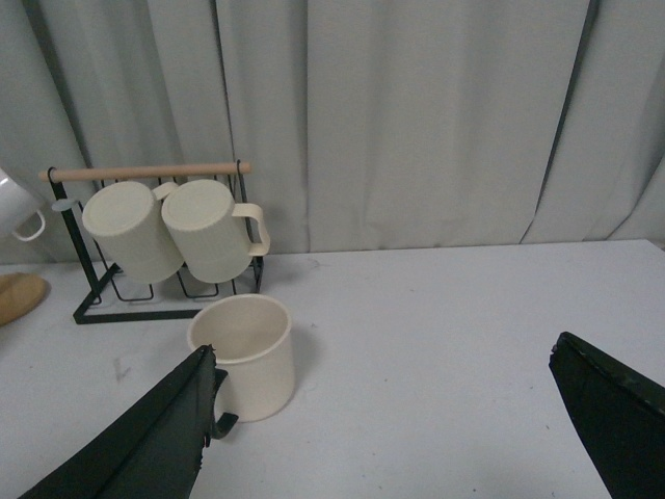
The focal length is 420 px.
Q1. Would a 0.1 m advance of the TCP along its approach vector fall short of the cup at pixel (245, 327)? (Y/N)
A1. Y

Q2. lateral delta fingertips to the cup at pixel (245, 327)
Give it in metres.
A2. left: 0.100 m

